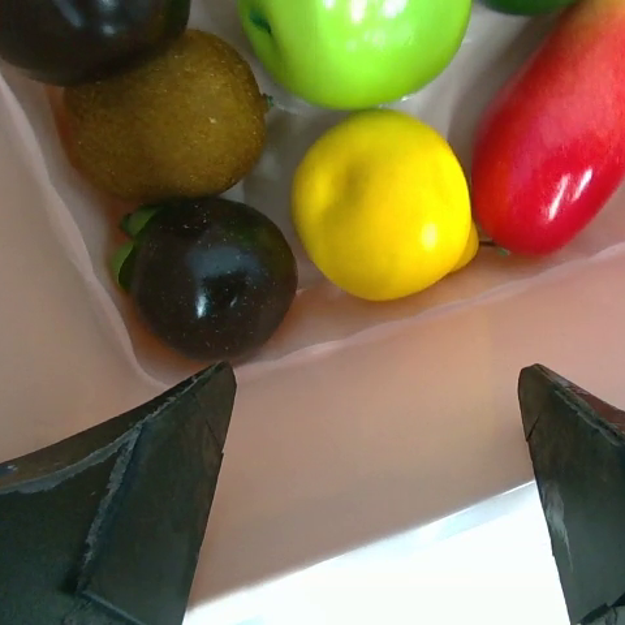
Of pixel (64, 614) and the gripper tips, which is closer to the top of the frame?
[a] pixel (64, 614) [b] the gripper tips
[b]
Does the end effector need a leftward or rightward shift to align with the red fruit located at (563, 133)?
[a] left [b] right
[b]
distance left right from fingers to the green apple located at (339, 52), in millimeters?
left by 12mm
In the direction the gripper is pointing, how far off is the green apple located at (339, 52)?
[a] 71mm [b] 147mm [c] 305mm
[a]
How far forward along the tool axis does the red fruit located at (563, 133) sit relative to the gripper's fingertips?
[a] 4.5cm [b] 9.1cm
[b]
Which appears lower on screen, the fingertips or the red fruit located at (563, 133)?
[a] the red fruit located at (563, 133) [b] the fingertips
[b]
